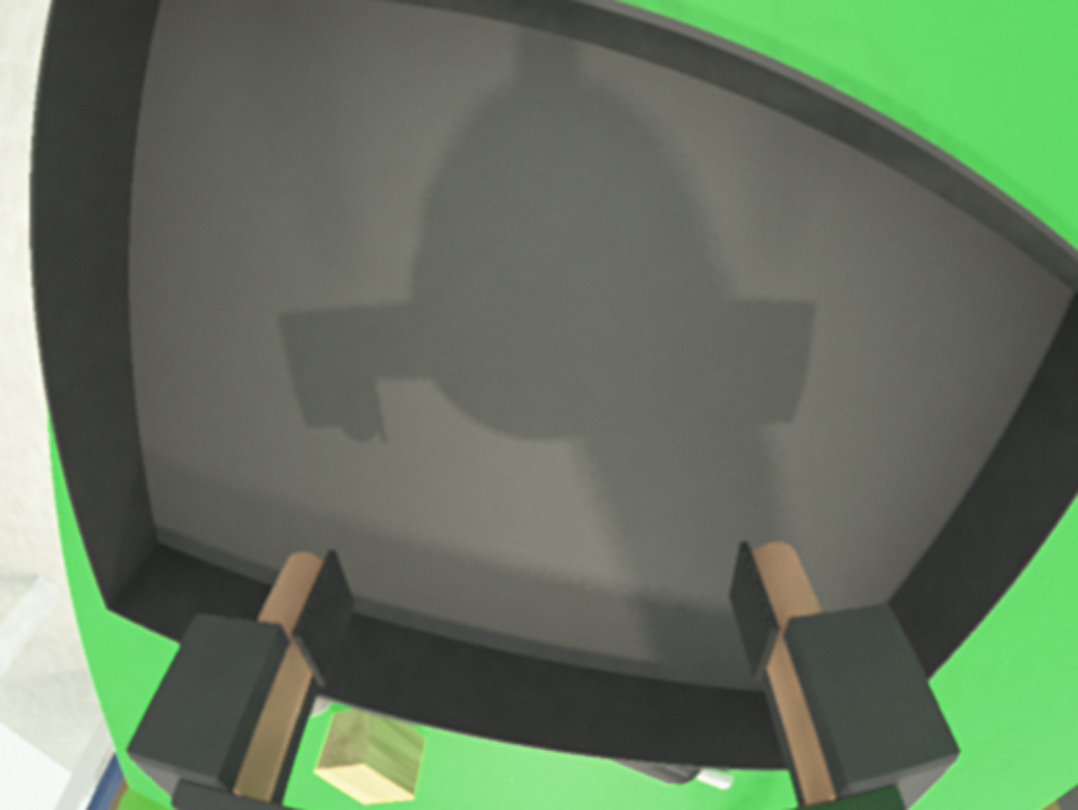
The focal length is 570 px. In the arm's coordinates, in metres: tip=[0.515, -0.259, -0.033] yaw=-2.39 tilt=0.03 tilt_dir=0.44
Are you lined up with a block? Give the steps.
Block: pixel (371, 755)
Spot straight below the gripper: (546, 463)
Error right in the image: about -0.089 m
Error up in the image: about -0.144 m
Image right, in the arm's axes = (cos(yaw), sin(yaw)) = (cos(-2.39), sin(-2.39)) = (-0.731, -0.683)
Image up, in the arm's axes = (-sin(yaw), cos(yaw)) = (0.683, -0.731)
Move = error right * image right + error up * image up = -0.089 * (-0.731, -0.683) + (-0.144) * (0.683, -0.731) = (-0.033, 0.166) m
Target = tip + move = (0.515, -0.259) + (-0.033, 0.166) = (0.482, -0.093) m
Distance to move = sqrt((-0.033)^2 + 0.166^2) = 0.169 m
Lined up (within 0.02 m)? 0.169 >= 0.02, so no
